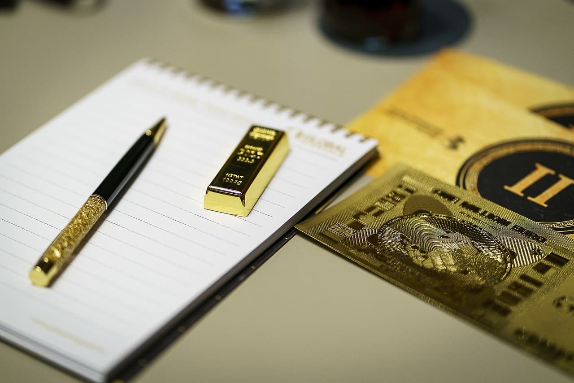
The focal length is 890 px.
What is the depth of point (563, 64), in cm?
61.3
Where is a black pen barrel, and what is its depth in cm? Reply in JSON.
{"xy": [125, 169], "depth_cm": 47.7}
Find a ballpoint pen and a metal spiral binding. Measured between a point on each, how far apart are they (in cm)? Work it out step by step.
Ballpoint pen: pixel (95, 208), depth ≈ 45.2 cm
Metal spiral binding: pixel (251, 97), depth ≈ 54.7 cm
Offset across the image ≈ 10.0 cm
Depth offset = 54.7 − 45.2 = 9.5 cm
Distance = √(offset across the image² + depth offset²) = √(10.0² + 9.5²) = 13.8 cm
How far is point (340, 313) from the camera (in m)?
0.430
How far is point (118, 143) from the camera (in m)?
0.511
